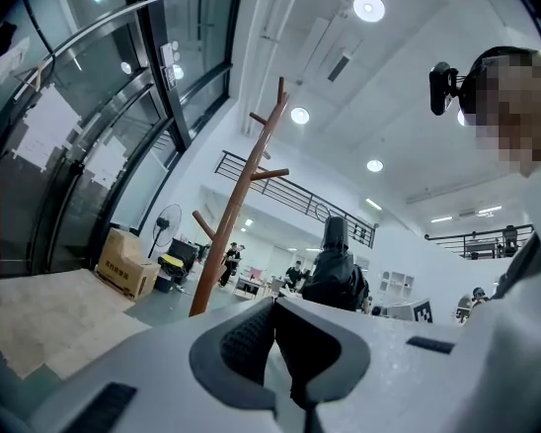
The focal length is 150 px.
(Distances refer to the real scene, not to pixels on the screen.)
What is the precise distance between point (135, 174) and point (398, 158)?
21.928 feet

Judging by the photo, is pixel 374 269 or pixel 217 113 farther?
pixel 374 269

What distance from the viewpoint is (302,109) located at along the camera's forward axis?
129.53 inches

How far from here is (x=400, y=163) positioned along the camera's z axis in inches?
158.21

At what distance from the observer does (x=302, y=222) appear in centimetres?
422.5

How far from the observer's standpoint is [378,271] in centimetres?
423.7

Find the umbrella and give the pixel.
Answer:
(336, 268)

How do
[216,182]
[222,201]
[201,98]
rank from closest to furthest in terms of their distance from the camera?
[201,98] < [216,182] < [222,201]

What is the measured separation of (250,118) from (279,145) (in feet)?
4.44

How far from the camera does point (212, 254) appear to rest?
29.1 centimetres

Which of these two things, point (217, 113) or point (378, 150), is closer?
point (217, 113)

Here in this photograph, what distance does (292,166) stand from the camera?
480.6 cm

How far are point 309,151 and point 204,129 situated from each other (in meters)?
3.71

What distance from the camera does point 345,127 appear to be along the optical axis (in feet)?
12.77

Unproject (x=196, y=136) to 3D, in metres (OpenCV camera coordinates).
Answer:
(-1.560, -1.721, 2.825)

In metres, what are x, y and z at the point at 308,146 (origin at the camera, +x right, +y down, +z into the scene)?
(1.350, -2.504, 5.031)

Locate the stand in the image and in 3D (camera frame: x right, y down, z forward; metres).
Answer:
[234,213], at (-0.080, -0.008, 0.324)

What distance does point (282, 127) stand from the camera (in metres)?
4.65

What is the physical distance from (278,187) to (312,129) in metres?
2.19
